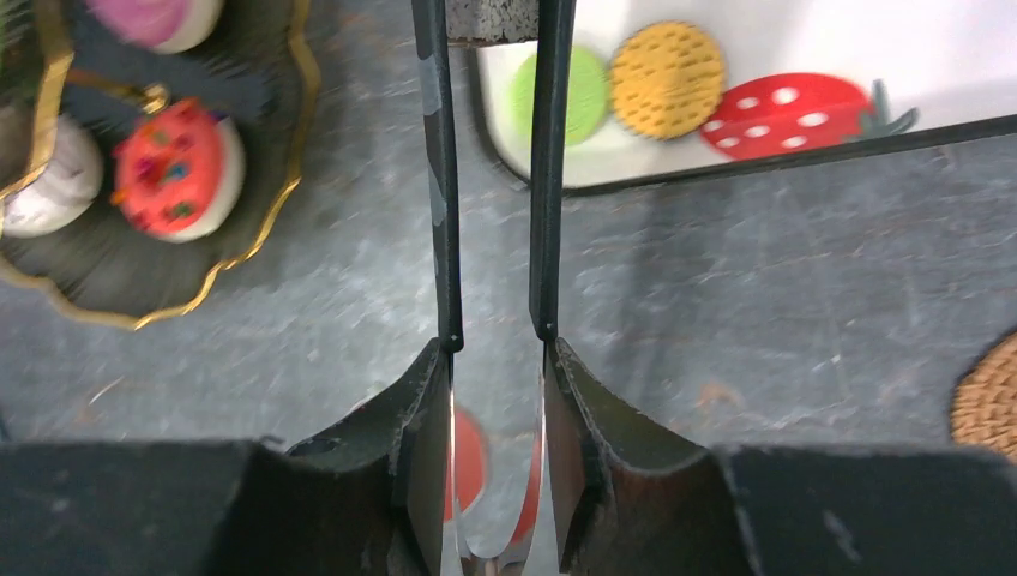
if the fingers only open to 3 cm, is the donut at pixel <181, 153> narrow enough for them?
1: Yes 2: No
2

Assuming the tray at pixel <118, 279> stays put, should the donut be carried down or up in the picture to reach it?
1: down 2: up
1

